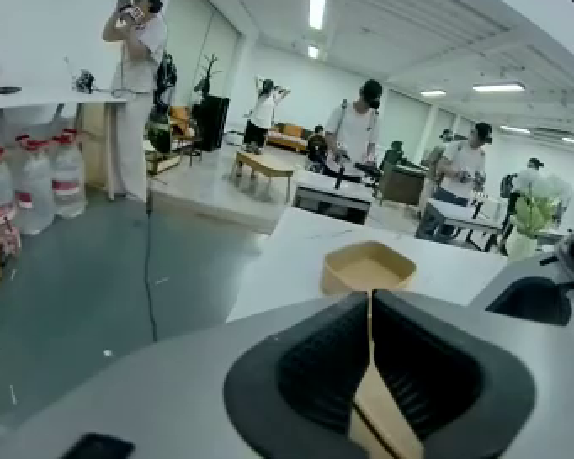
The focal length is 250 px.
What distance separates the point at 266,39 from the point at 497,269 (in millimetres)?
5557

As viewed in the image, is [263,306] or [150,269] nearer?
[263,306]

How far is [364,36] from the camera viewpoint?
3.422 m

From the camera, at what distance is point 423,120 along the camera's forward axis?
4.073 m

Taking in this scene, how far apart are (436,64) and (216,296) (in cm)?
419.9

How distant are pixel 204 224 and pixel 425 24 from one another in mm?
3474

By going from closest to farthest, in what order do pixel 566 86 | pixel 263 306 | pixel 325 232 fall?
pixel 263 306 < pixel 325 232 < pixel 566 86

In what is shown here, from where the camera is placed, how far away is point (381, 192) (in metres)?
4.278

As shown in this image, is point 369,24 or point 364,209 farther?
point 369,24

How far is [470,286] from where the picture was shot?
451 millimetres

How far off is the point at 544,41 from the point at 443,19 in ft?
4.207

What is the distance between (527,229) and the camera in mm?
406

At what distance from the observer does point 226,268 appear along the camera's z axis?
172.3 cm

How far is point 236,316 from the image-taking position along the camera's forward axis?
32.1cm

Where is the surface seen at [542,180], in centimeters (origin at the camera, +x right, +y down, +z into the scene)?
(53.6, -7.8, 35.5)

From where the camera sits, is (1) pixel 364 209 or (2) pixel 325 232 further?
(1) pixel 364 209

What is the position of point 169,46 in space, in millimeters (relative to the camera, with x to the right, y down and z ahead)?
(-1752, -2304, 2886)

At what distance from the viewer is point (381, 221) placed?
11.718 feet

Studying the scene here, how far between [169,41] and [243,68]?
215.1 centimetres

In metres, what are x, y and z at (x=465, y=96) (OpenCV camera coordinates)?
(3.101, -2.324, 3.312)

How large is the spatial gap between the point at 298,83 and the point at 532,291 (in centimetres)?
543.8

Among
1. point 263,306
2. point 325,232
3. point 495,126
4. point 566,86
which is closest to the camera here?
point 263,306

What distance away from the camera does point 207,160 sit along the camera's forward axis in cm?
424.1
